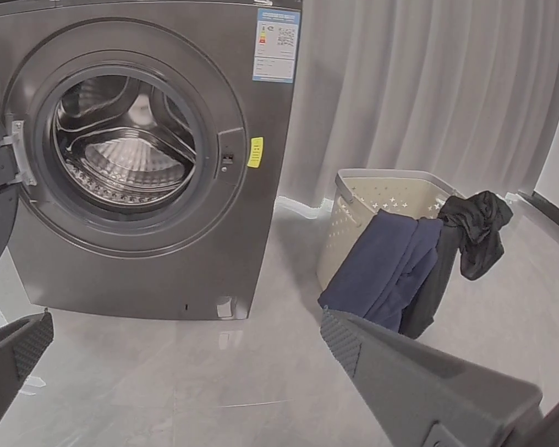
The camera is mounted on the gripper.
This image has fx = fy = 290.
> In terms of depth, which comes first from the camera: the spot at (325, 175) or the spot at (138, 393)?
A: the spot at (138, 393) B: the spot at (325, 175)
A
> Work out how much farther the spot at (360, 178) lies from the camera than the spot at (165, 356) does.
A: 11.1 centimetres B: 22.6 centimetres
B
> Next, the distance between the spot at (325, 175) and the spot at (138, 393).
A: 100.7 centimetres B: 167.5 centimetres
A
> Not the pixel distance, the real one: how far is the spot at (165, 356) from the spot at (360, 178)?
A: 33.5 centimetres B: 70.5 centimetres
B
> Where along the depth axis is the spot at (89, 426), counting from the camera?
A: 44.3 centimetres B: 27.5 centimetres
A
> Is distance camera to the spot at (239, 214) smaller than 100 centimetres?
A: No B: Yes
B
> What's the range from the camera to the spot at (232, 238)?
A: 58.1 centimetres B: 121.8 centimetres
A
